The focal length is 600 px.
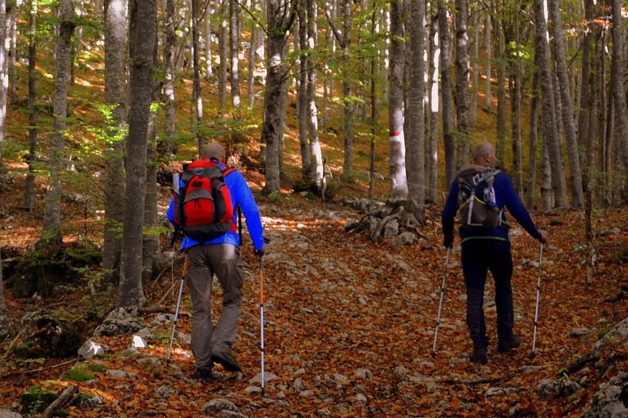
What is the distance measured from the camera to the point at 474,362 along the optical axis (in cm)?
641

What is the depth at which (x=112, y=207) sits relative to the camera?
30.7ft

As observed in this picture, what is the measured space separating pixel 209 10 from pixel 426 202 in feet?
91.0

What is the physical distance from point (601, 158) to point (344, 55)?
1563cm

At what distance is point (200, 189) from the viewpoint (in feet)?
18.5

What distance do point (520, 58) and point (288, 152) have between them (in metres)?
14.1

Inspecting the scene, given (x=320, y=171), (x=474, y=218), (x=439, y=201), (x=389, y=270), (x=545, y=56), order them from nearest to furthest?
(x=474, y=218) → (x=389, y=270) → (x=545, y=56) → (x=320, y=171) → (x=439, y=201)

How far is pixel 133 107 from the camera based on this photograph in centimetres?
707

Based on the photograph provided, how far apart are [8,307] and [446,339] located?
8.29 meters

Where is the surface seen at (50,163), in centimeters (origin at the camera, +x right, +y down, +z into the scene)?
(-511, -89, 1175)

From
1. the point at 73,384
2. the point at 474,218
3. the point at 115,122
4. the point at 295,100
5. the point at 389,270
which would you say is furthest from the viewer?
the point at 295,100

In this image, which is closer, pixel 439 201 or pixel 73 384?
pixel 73 384

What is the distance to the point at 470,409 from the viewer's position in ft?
16.2

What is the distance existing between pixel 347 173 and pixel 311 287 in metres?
14.2

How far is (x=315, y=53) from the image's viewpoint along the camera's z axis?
15245mm

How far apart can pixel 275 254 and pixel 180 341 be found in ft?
16.7

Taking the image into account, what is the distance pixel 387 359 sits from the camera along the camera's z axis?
6867mm

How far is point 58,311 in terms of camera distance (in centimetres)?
866

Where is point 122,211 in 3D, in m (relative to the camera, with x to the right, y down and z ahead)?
(-2.97, 0.03, 9.36)

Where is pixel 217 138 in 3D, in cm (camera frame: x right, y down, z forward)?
(-336, -245, 2103)

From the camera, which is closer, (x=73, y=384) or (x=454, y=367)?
(x=73, y=384)

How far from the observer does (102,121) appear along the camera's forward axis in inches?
384

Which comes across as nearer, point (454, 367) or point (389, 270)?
point (454, 367)
